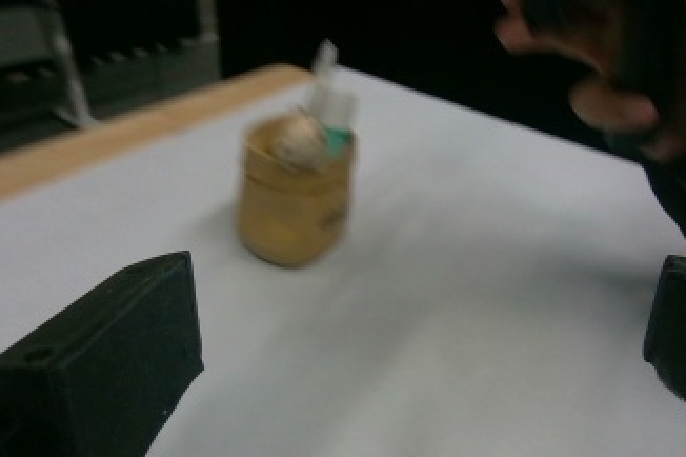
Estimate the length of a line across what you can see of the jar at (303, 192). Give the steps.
Physical size ≈ 7.0 cm
Endpoints: (243, 185), (350, 198)
Size in pixels = √((350 - 243)² + (198 - 185)²) = 108 px
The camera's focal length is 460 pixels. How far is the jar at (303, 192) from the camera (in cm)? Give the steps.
Depth = focal length · physical size / size in pixels = 460 · 7.0 / 108 = 29.8 cm
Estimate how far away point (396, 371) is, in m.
0.259
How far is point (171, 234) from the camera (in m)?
0.324
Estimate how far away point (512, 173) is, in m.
0.456
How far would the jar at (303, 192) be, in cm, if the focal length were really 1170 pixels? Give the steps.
Depth = focal length · physical size / size in pixels = 1170 · 7.0 / 108 = 75.8 cm
